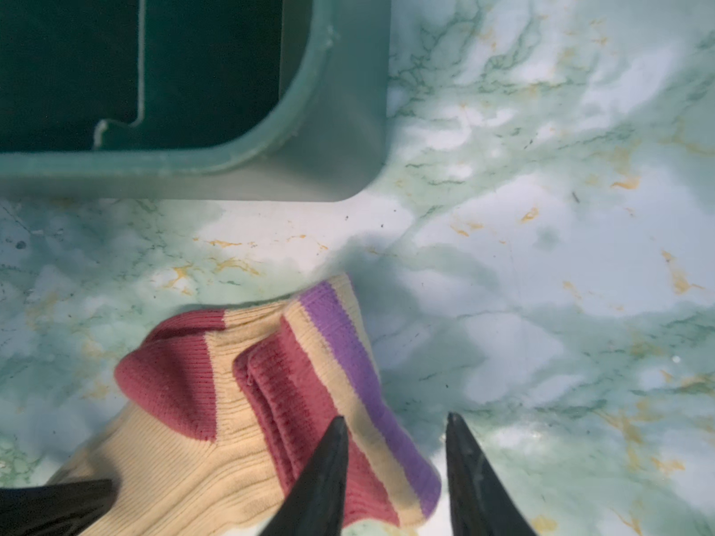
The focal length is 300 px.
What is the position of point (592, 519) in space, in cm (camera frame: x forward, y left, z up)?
(11.4, -9.7, -9.7)

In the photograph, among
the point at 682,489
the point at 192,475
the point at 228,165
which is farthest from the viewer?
the point at 192,475

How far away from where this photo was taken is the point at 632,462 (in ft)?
0.36

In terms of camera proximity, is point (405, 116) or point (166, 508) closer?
point (405, 116)

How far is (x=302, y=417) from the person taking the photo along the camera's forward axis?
12.8 centimetres

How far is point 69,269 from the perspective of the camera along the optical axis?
0.20 m

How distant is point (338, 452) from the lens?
0.08 meters

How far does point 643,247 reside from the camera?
107 millimetres

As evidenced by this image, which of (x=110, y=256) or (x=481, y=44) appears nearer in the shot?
(x=481, y=44)

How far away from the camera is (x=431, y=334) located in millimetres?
133

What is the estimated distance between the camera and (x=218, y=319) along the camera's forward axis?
0.16 m

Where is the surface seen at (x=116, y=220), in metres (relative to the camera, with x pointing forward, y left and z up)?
(0.187, 0.134, 0.025)

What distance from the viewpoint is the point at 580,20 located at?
0.11 meters

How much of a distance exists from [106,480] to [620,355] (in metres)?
0.25

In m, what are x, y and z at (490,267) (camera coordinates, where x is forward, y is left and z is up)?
(0.125, -0.059, 0.000)

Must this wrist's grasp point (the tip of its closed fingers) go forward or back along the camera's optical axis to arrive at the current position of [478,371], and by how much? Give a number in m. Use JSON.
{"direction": "forward", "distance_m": 0.032}

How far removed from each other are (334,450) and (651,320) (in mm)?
128

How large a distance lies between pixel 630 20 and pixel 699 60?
30 mm

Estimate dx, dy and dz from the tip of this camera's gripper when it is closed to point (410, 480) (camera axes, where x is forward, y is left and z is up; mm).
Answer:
(12, -8, -23)

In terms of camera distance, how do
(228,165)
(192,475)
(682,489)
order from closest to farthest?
1. (228,165)
2. (682,489)
3. (192,475)

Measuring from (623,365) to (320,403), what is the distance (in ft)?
0.40

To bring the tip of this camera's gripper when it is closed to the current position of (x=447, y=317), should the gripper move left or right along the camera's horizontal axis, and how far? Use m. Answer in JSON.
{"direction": "right", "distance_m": 0.030}

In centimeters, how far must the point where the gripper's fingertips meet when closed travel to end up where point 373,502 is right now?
3.6

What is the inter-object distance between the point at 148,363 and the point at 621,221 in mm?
215

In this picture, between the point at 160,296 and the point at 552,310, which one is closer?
the point at 552,310

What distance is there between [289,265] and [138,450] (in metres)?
0.12

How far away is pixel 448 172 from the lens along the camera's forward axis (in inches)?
5.11
